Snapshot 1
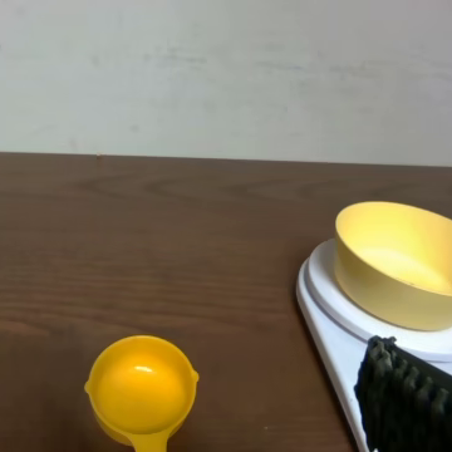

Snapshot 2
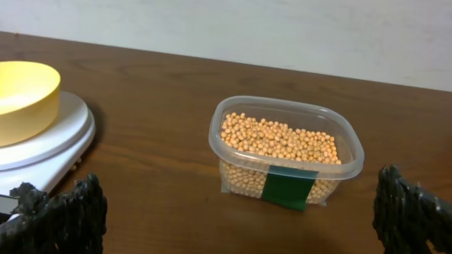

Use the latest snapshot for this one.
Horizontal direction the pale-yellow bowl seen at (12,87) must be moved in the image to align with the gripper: right.
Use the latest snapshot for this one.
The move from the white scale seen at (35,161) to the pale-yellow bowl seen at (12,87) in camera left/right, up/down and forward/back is 2.6 in to the left, 3.0 in up and 2.1 in forward.
